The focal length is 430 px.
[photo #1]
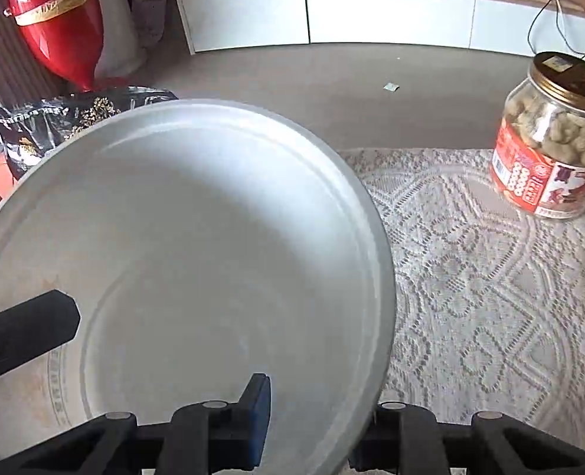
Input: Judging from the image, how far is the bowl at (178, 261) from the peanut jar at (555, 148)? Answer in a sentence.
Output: Measured in 3D, the distance from the bowl at (178, 261) to the peanut jar at (555, 148) is 35 cm.
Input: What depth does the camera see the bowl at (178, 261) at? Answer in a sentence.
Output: Measured from the camera, the bowl at (178, 261) is 14 cm away.
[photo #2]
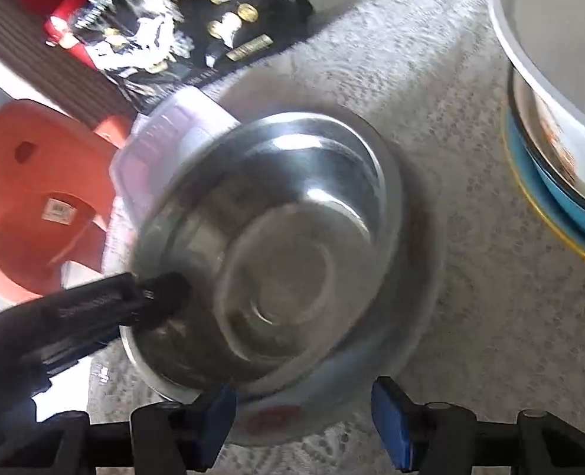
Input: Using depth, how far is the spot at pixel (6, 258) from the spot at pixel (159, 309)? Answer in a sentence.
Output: A straight line from the spot at pixel (6, 258) to the spot at pixel (159, 309) would be 54 cm long.
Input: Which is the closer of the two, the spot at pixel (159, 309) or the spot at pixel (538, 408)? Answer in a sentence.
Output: Of the spot at pixel (159, 309) and the spot at pixel (538, 408), the one in front from the camera's view is the spot at pixel (538, 408).
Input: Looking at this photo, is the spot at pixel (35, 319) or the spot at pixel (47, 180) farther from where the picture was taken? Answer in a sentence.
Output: As for the spot at pixel (35, 319) and the spot at pixel (47, 180), the farther away is the spot at pixel (47, 180).
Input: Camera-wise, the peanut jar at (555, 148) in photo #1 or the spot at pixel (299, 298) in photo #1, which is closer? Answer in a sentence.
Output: Of the peanut jar at (555, 148) in photo #1 and the spot at pixel (299, 298) in photo #1, the shallower in depth is the spot at pixel (299, 298) in photo #1.
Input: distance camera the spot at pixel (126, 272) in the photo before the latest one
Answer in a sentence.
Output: In camera coordinates, the spot at pixel (126, 272) in the photo before the latest one has a depth of 14 cm.
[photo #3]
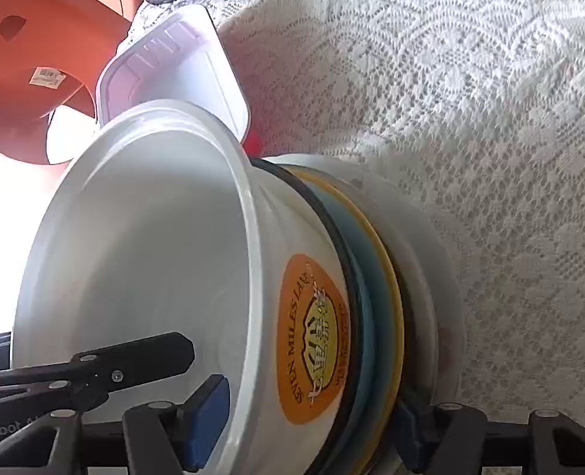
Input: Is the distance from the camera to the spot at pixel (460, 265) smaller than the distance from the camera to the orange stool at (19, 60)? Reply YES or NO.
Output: YES
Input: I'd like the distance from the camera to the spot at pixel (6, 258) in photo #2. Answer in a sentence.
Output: The camera is separated from the spot at pixel (6, 258) in photo #2 by 60 cm.
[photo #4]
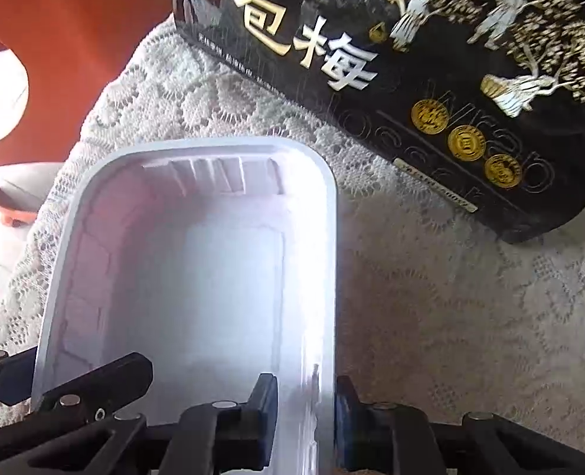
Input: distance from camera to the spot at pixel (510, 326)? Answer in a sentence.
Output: Relative to the camera, the spot at pixel (510, 326) sits at a depth of 22 cm.
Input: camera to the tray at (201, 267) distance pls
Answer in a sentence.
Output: Measured from the camera, the tray at (201, 267) is 18 cm away.
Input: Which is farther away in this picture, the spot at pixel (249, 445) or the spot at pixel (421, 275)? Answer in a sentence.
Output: Measured from the camera, the farther of the spot at pixel (249, 445) and the spot at pixel (421, 275) is the spot at pixel (421, 275).
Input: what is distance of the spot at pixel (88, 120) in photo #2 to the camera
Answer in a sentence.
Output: Along the camera's viewing axis, the spot at pixel (88, 120) in photo #2 is 140 cm out.
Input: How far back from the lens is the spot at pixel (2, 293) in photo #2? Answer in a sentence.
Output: The distance between the camera and the spot at pixel (2, 293) in photo #2 comes out to 62 cm.
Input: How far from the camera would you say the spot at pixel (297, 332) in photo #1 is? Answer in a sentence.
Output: The depth of the spot at pixel (297, 332) in photo #1 is 13 cm.
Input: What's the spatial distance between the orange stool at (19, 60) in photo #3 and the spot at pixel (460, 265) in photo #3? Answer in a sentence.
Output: Measured point to point, the orange stool at (19, 60) in photo #3 and the spot at pixel (460, 265) in photo #3 are 55 cm apart.
